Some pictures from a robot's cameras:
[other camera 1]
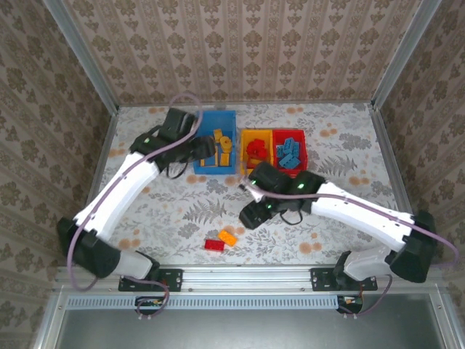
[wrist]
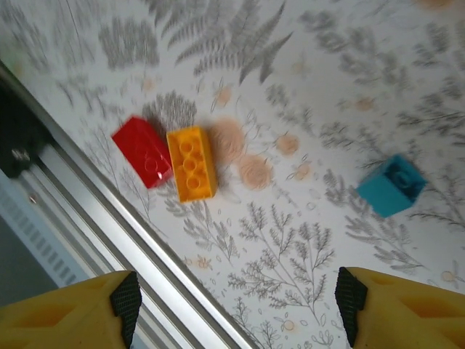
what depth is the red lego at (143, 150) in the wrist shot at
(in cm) Close to 26 centimeters.
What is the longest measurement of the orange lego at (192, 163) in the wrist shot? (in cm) It's about 6 centimeters long.
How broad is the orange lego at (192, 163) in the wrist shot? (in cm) It's about 4 centimeters across.
